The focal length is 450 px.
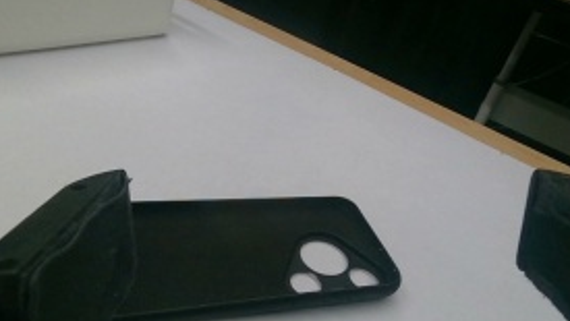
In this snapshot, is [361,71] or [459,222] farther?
[361,71]

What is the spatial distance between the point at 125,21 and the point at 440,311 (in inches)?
14.67

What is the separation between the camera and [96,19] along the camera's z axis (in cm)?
40.9

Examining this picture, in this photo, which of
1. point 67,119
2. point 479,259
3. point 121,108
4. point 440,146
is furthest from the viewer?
point 440,146

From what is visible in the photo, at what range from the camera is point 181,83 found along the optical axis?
40.3cm

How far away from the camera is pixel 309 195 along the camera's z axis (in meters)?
0.309

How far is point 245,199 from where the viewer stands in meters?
0.279

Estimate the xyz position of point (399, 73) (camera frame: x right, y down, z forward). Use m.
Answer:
(0.445, -0.340, 1.758)

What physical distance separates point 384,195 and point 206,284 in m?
0.159

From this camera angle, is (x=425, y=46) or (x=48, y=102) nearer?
(x=48, y=102)

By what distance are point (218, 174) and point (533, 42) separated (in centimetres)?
161.6

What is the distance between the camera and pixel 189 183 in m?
0.290

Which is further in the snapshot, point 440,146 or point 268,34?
point 268,34

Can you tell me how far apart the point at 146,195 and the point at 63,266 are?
21.2cm

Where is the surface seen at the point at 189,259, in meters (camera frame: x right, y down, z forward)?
(-0.049, 0.052, 0.234)

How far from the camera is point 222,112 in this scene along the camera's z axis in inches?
14.78

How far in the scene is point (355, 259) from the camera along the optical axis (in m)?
0.264

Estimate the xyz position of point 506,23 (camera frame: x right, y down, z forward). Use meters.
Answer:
(0.764, -0.472, 1.545)

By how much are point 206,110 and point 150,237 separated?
0.155 metres

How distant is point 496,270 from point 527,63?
5.146 ft

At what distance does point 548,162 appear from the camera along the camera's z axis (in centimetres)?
48.4

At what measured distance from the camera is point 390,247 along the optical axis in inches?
11.17

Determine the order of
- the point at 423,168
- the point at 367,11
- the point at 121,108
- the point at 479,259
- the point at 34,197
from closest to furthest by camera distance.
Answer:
the point at 34,197
the point at 479,259
the point at 121,108
the point at 423,168
the point at 367,11
